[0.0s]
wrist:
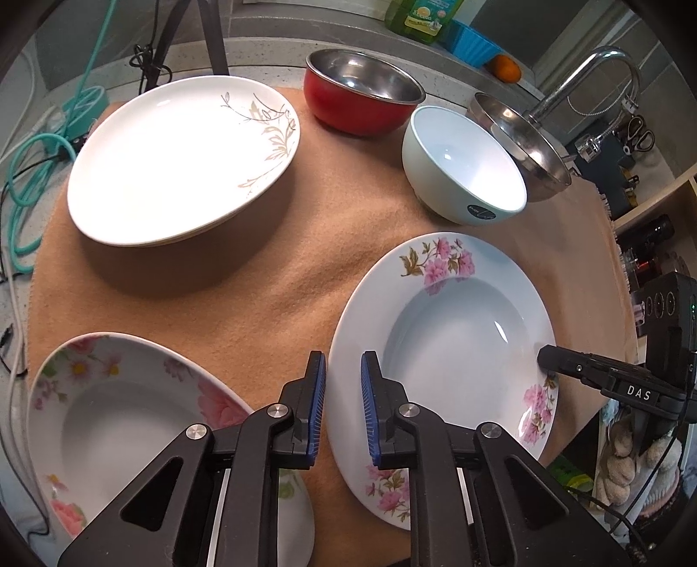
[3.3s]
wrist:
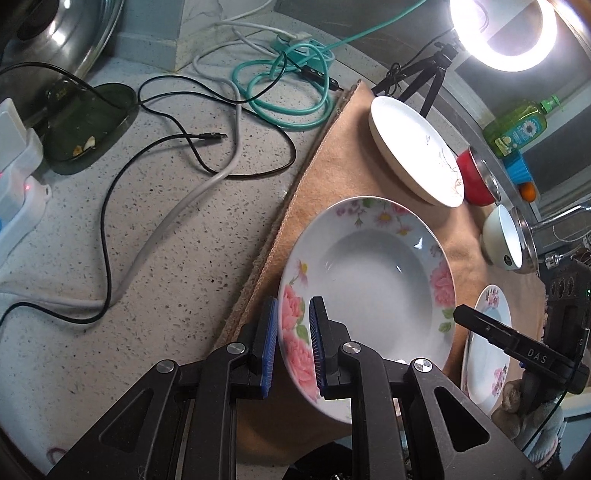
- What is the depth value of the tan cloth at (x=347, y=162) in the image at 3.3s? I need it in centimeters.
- ~21.7 centimetres
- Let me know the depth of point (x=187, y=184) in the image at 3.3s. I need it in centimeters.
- ~18.6 centimetres
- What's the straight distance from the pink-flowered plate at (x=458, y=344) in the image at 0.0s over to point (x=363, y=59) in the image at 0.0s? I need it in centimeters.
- ~27.3 centimetres
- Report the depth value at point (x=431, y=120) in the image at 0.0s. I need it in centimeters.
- ~17.4 centimetres
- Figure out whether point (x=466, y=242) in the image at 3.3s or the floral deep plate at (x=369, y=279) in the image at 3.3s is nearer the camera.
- the floral deep plate at (x=369, y=279) in the image at 3.3s
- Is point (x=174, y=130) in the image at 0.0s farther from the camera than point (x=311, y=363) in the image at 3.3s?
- yep
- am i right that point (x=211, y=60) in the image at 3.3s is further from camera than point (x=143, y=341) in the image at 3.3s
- yep
